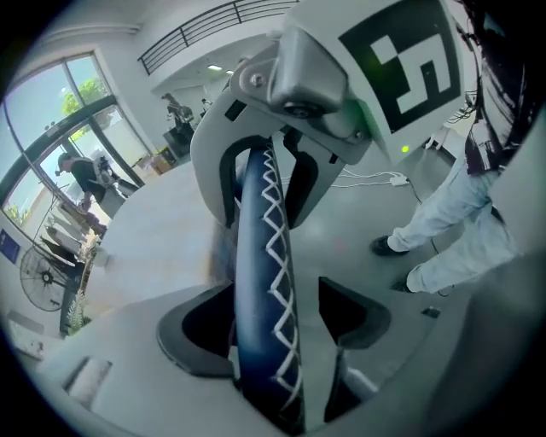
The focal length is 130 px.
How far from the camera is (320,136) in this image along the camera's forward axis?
80 millimetres

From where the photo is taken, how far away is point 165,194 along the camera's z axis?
26.5 cm

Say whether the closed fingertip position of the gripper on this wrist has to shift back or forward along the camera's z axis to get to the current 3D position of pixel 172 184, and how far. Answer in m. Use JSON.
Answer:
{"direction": "forward", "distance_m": 0.175}

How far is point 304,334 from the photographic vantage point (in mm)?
609

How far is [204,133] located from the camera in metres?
0.072

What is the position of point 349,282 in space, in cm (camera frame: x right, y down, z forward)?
(47.9, 42.0, 71.8)

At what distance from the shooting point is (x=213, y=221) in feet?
0.570

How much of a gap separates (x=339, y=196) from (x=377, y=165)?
2.439 ft

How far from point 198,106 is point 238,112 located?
5.804 m

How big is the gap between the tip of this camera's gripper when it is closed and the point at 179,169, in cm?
43.3

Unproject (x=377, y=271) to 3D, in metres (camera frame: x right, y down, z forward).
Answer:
(0.685, 0.366, 0.695)

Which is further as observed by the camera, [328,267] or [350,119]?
[328,267]

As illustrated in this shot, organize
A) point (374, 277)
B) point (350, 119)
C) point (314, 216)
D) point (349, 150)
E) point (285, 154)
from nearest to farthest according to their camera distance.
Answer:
point (350, 119)
point (349, 150)
point (374, 277)
point (314, 216)
point (285, 154)

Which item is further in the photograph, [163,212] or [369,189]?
[369,189]

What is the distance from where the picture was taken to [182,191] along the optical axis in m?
0.247

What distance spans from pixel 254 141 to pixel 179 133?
4.309 meters

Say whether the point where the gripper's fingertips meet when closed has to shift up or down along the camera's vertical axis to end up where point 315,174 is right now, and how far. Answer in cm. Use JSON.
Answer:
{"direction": "up", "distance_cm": 9.0}

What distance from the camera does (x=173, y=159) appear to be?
299.7 centimetres

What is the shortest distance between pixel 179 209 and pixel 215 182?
17.4 cm

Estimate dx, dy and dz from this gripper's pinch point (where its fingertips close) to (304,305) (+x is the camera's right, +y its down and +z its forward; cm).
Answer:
(18.0, 50.2, 60.4)

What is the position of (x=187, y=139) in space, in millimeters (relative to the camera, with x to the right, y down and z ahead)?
(-2454, -2176, 2882)

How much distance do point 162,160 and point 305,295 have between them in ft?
12.839

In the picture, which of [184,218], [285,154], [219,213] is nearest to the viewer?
[219,213]

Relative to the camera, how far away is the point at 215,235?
162mm

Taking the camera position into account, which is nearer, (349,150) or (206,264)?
(349,150)

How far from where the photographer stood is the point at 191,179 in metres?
0.268

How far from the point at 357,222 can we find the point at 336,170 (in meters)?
1.026
